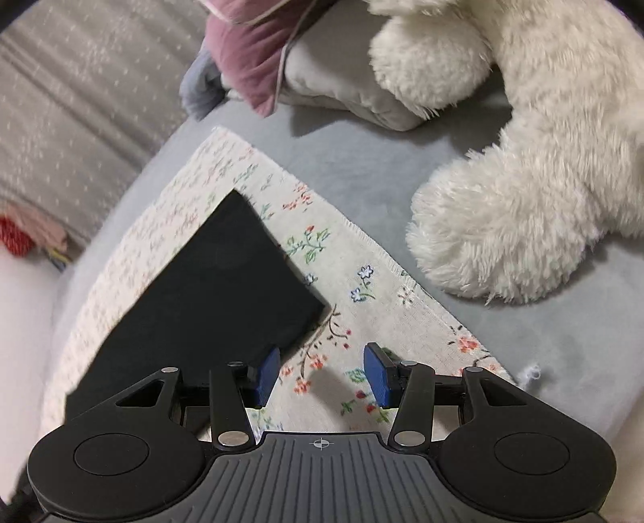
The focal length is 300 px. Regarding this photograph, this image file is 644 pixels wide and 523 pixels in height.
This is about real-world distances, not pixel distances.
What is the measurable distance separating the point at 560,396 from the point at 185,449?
0.437 feet

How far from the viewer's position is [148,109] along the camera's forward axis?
1.651 meters

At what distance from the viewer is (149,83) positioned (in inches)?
60.63

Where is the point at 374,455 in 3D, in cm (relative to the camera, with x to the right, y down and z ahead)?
(0.9, 3.5, 5.2)

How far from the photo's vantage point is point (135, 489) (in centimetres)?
3.5

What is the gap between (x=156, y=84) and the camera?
1.576m

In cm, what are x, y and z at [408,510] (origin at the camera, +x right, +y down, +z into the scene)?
(1.3, 3.7, 3.7)

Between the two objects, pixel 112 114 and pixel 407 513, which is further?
pixel 112 114

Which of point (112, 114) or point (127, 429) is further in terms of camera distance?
point (112, 114)

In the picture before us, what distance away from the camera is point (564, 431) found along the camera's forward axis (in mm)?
47

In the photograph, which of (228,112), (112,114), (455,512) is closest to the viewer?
(455,512)

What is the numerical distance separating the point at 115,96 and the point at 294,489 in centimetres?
249.2

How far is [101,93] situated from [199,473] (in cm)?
251.2

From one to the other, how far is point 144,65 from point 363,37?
90.38 inches

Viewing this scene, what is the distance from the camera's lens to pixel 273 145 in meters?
0.340

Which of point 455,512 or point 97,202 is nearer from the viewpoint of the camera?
point 455,512

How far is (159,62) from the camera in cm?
148.9

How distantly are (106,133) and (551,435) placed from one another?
2530 millimetres

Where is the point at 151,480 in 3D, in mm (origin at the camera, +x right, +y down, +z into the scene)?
(-32, 36, 39)

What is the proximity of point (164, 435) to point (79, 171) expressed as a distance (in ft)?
8.416

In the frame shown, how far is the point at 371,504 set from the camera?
39 mm

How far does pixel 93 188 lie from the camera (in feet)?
5.659

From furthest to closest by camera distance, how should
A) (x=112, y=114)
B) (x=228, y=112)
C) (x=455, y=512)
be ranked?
1. (x=112, y=114)
2. (x=228, y=112)
3. (x=455, y=512)
